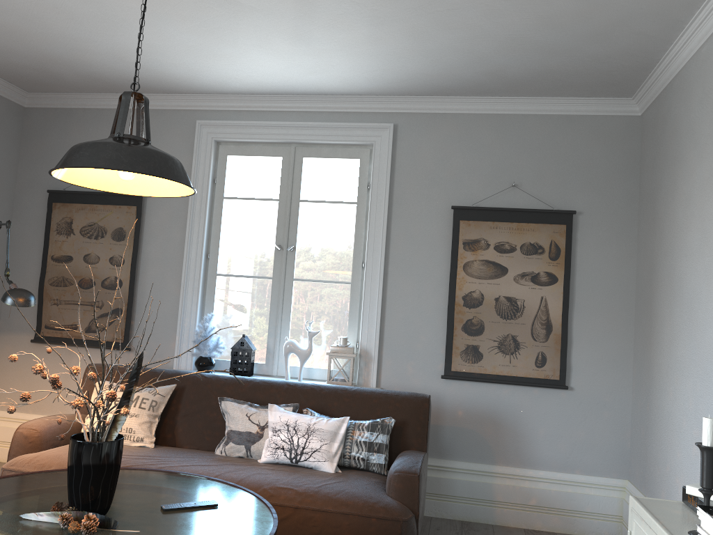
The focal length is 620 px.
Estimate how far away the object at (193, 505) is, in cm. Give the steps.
Edge pixels: (160, 508), (218, 504)
Real size: about 21.7 cm
Apparent size = sqrt((218 - 160)^2 + (508 - 504)^2) = 58 px
Distance = focal length * real size / apparent size = 620 * 21.7 / 58 = 232.0 cm
